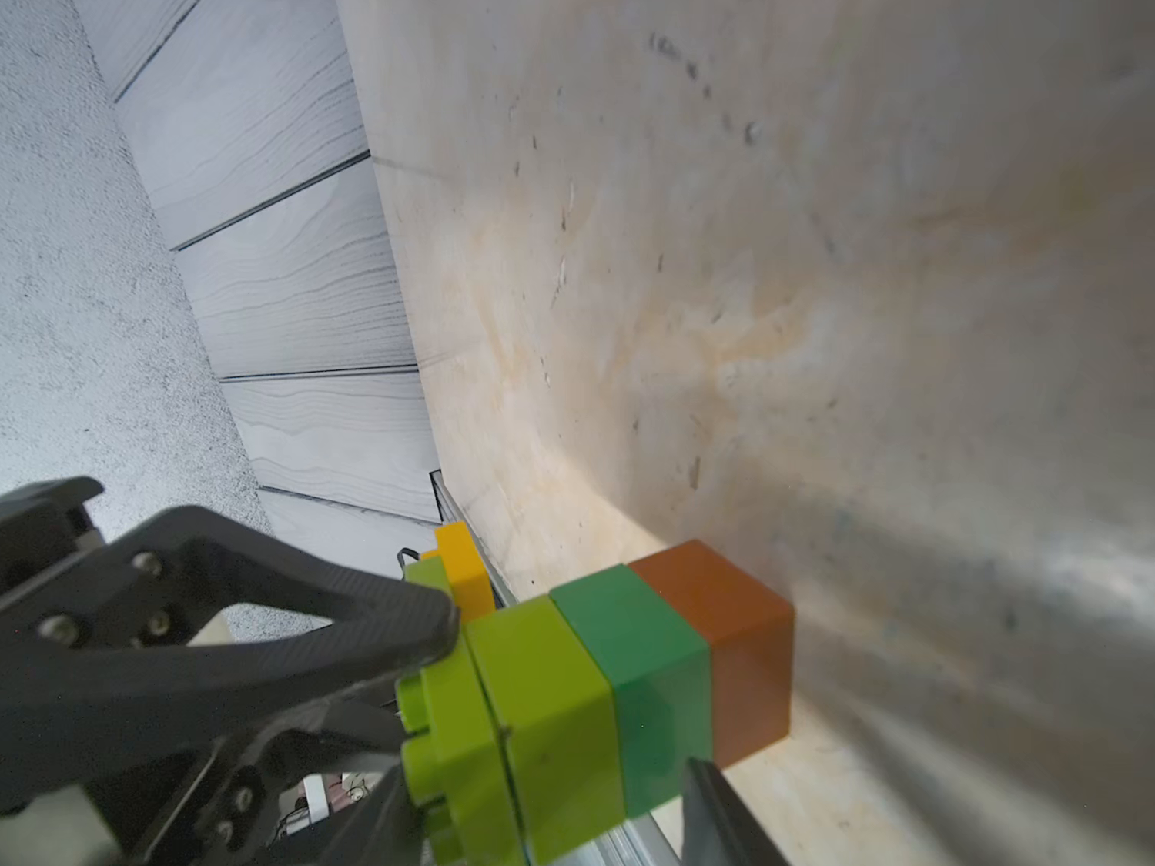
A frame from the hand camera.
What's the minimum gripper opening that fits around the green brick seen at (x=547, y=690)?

approximately 1.8 centimeters

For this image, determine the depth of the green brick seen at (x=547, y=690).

approximately 8.5 centimeters

